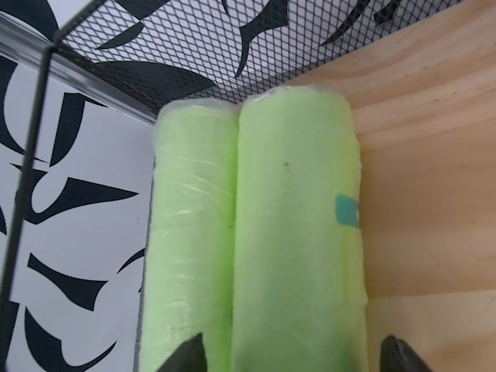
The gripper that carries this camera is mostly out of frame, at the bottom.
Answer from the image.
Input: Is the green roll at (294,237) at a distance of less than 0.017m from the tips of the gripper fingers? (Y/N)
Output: N
